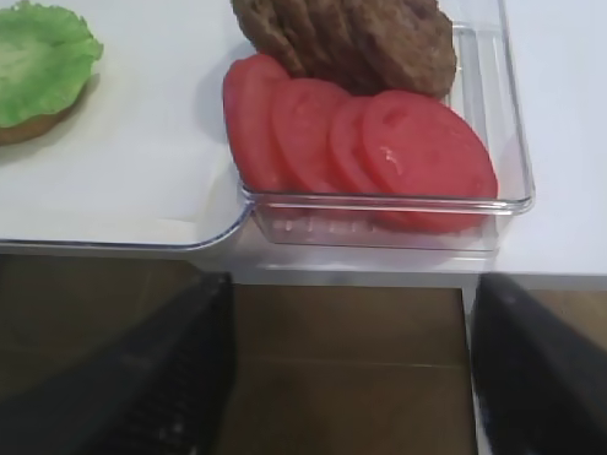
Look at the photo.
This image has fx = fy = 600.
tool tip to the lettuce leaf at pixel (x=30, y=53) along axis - 265 mm
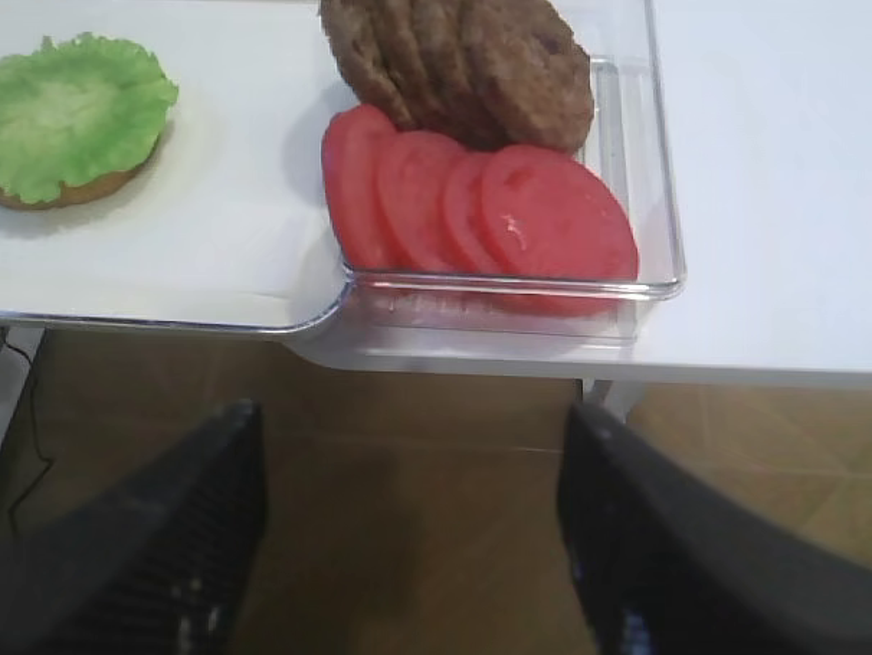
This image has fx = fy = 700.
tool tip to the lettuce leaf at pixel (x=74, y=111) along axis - 272 mm
